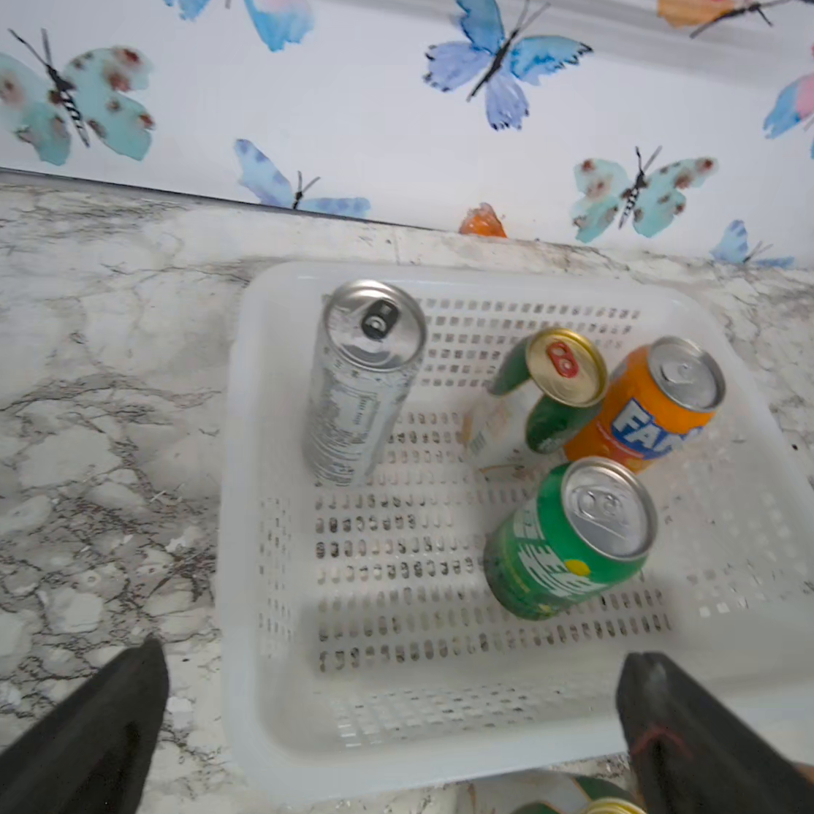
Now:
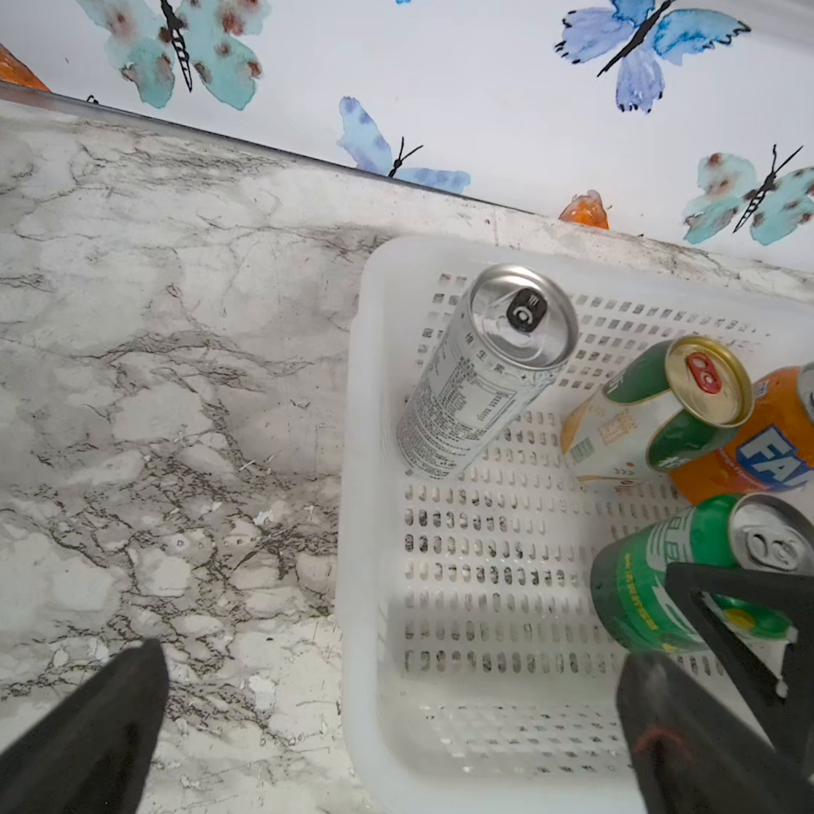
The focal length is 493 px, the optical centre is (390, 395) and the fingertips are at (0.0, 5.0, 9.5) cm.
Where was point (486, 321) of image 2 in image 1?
[341, 333]
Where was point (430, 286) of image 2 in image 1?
[313, 307]
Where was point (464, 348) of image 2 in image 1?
[324, 360]
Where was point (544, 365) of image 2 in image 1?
[395, 367]
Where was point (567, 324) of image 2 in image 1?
[420, 328]
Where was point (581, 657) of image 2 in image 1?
[491, 637]
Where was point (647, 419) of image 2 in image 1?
[518, 408]
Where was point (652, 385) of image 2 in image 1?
[517, 376]
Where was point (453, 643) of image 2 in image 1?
[366, 639]
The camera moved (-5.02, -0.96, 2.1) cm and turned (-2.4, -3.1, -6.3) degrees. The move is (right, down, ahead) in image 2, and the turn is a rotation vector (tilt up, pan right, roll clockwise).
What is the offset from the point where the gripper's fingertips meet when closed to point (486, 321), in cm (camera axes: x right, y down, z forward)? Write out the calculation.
Match in image 1: (341, 333)
Lens distortion: small
With the camera's turn undone = (341, 333) rotated by (2.4, 3.1, 6.3) degrees = (376, 309)
Shift in x = 376 - 486 = -110 px
Pixels from centre = 376 - 390 = -14 px
Depth = (focal length × move right - pixels from centre × move ahead) / shift = (493 × (-5.02) - (-14) × 2.1) / (-110) = (-2474.86 - (-29.4)) / (-110) = -2445.46 / (-110) = 22.2 cm
Right of the camera ≈ 4.3 cm
Down from the camera ≈ -3.1 cm
From the fingertips = (right, down, depth) - fingertips = (4.3, -3.1, 22.2) - (0.0, 5.0, 9.5) = (4.3, -8.1, 12.7) cm
Is that point where the fingertips would close? no
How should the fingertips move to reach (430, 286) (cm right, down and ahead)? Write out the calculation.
Match in image 1: (313, 307)
Lens distortion: small
With the camera's turn undone = (313, 307) rotated by (2.4, 3.1, 6.3) degrees = (351, 280)
Shift in x = 351 - 430 = -79 px
Pixels from centre = 351 - 390 = -39 px
Depth = (focal length × move right - pixels from centre × move ahead) / shift = (493 × (-5.02) - (-39) × 2.1) / (-79) = (-2474.86 - (-81.9)) / (-79) = -2392.96 / (-79) = 30.3 cm
Right of the camera ≈ 2.4 cm
Down from the camera ≈ -6.2 cm
From the fingertips = (right, down, depth) - fingertips = (2.4, -6.2, 30.3) - (0.0, 5.0, 9.5) = (2.4, -11.2, 20.8) cm
Is that point where the fingertips would close? no
